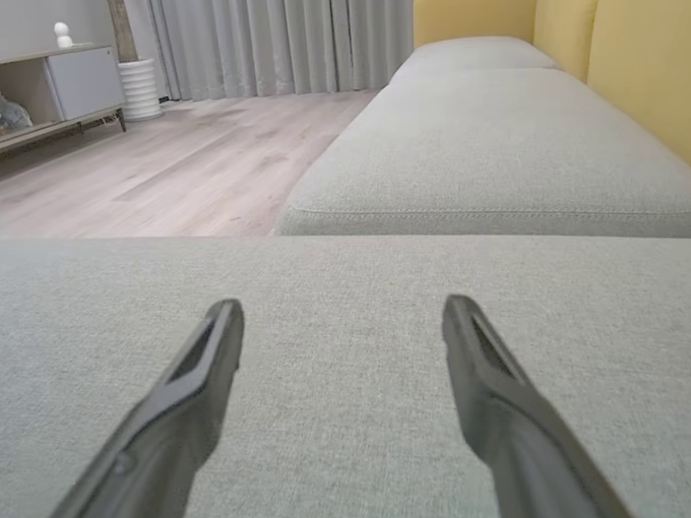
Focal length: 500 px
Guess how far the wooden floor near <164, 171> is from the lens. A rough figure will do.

~212 centimetres

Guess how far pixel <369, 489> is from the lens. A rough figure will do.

~20 centimetres

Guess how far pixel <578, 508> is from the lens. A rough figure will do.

~6 centimetres

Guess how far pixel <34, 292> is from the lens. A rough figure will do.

~39 centimetres

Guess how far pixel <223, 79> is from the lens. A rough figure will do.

~375 centimetres

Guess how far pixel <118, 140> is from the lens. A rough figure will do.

~273 centimetres

